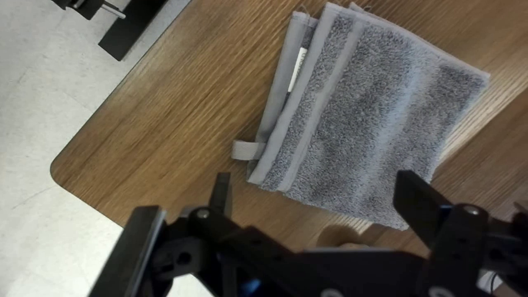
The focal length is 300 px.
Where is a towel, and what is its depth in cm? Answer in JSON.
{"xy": [367, 115], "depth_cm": 29.3}
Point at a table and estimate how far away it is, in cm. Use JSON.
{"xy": [164, 107], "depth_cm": 27.3}
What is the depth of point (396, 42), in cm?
27.5
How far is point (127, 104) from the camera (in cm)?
26.8
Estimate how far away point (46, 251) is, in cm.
104.1
